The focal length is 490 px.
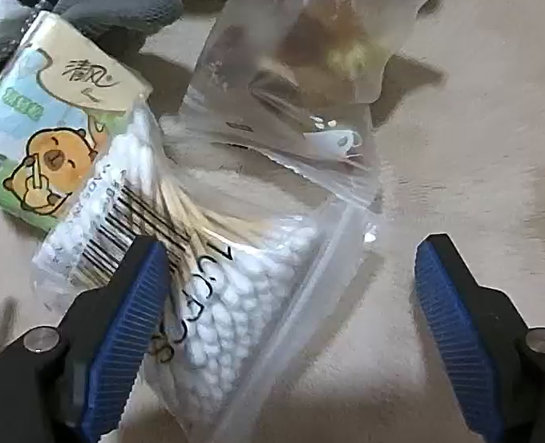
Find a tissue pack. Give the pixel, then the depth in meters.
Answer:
(51, 120), 0.142 meters

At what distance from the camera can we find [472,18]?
166mm

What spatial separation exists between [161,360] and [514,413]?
0.293ft

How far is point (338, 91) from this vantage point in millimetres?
136

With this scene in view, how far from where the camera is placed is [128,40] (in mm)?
185

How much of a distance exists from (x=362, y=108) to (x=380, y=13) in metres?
0.029

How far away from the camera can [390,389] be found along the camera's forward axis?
0.452 ft

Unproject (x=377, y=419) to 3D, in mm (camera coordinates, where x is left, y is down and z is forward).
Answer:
(-30, 60, 136)

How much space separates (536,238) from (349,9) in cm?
9.0

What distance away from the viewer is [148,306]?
0.107 metres

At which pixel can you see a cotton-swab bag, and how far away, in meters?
[218,277], 0.124 meters

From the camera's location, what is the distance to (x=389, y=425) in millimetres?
135

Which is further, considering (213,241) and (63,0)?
(63,0)

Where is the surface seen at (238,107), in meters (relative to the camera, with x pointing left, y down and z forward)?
(0.010, -0.033, 0.141)

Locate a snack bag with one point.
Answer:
(316, 34)

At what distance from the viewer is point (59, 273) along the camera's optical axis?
0.466 feet

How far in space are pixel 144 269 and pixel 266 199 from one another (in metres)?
0.061

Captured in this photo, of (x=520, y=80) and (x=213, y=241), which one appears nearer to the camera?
(x=213, y=241)

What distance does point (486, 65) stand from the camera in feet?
0.520
